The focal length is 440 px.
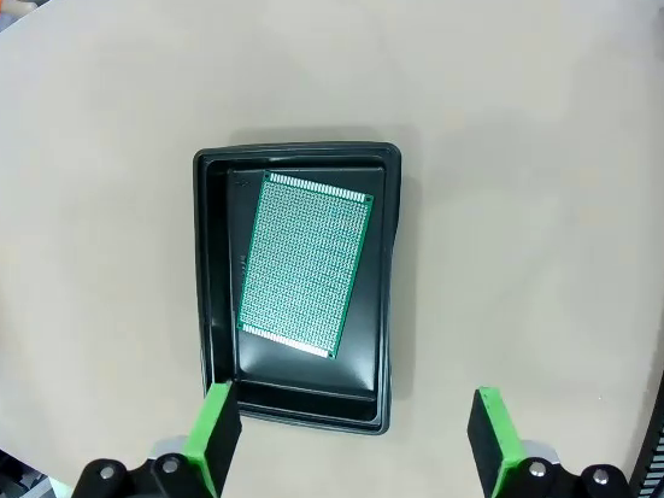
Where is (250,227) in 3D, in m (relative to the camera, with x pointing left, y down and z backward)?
(0.059, -0.016, -0.307)

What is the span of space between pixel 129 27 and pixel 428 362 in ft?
1.221

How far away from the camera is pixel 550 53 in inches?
9.31

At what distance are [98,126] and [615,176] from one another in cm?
41.2

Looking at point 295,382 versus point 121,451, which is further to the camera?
point 121,451

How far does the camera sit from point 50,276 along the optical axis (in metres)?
0.381

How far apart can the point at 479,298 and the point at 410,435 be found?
4.58 inches

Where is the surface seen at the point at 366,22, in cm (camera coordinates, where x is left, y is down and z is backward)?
(-2.3, -15.5, -26.6)

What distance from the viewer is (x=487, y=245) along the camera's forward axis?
265 millimetres

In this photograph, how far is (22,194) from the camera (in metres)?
0.381

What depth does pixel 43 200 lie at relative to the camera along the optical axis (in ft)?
1.215

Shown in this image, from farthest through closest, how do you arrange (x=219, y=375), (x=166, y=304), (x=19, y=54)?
(x=19, y=54) → (x=166, y=304) → (x=219, y=375)

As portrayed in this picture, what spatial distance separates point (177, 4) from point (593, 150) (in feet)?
1.094

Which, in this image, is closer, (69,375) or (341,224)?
(341,224)

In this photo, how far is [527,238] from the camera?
0.844 feet

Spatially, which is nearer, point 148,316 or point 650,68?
point 650,68

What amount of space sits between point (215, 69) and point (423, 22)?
15.6 centimetres

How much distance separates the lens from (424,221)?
0.274 meters

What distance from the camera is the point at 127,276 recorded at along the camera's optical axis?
348 mm

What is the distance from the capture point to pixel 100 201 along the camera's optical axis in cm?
34.7

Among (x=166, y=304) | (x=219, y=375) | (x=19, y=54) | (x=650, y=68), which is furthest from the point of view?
(x=19, y=54)

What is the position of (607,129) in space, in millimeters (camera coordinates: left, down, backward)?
(-178, -81, -232)

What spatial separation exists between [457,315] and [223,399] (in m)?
0.193
